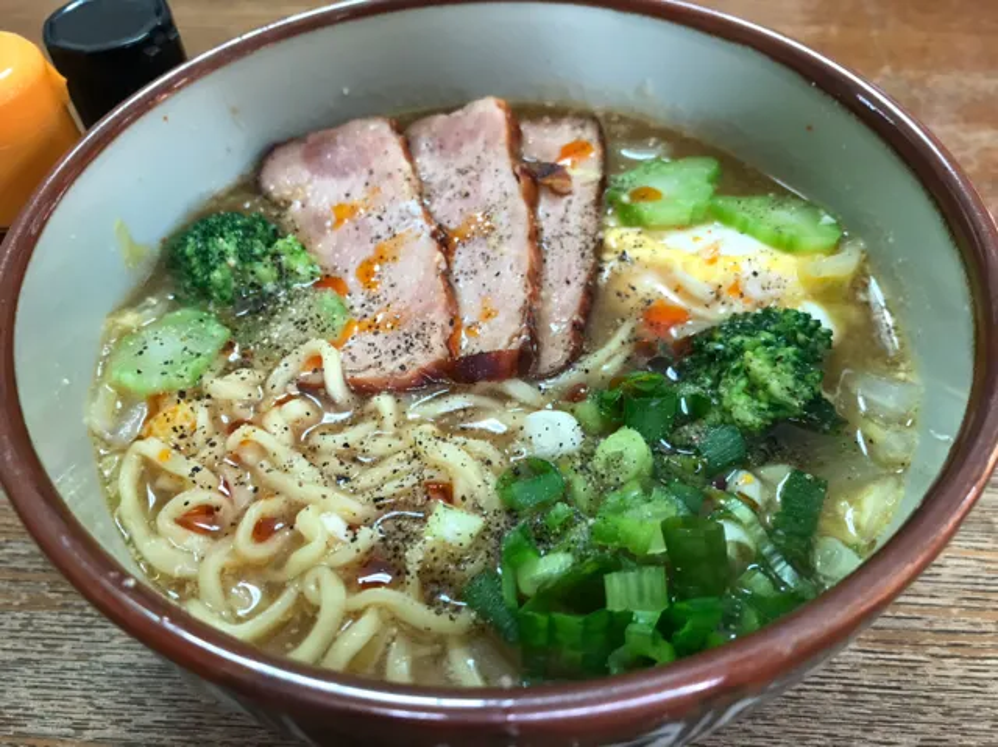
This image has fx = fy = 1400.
Along the camera's viewing axis, the sliced celery at pixel [780, 222] is 28 centimetres out.
Measured along its longest side, the sliced celery at pixel [780, 222] is about 3 centimetres.
Measured from the camera, the fried egg is 28 centimetres away.
